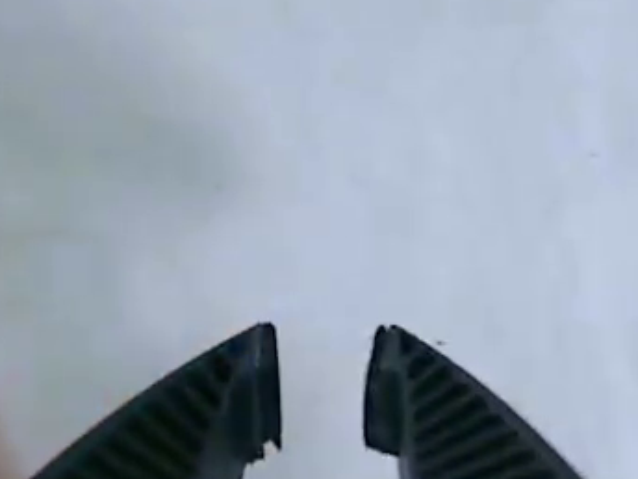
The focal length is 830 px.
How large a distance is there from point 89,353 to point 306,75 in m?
0.077

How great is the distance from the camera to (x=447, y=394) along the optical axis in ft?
0.372

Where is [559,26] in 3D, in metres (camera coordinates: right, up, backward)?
(0.042, 0.037, -0.147)

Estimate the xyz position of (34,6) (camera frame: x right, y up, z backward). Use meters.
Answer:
(-0.051, 0.042, -0.150)

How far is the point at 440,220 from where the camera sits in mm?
163

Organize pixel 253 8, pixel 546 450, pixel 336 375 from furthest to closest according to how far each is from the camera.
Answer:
1. pixel 336 375
2. pixel 253 8
3. pixel 546 450

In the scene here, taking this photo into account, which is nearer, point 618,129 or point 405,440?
point 405,440

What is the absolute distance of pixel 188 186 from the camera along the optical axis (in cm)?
16.3

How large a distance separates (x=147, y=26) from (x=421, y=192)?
5.9 centimetres

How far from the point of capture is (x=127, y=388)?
18.3 centimetres

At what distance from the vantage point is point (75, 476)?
0.315ft

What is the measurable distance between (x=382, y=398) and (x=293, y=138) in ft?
0.193

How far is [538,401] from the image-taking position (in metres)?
0.178

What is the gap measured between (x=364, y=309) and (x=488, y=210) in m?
0.033

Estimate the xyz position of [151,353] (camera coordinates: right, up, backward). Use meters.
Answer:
(-0.036, -0.024, -0.179)

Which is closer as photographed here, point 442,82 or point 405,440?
point 405,440

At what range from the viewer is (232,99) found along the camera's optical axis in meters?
0.156

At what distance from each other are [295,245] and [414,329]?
0.100 ft

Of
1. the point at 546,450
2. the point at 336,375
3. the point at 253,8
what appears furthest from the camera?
the point at 336,375

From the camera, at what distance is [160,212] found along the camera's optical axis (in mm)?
166

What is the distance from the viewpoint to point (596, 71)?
15.0 centimetres

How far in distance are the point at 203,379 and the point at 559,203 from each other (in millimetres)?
81

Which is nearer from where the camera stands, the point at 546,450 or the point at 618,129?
the point at 546,450
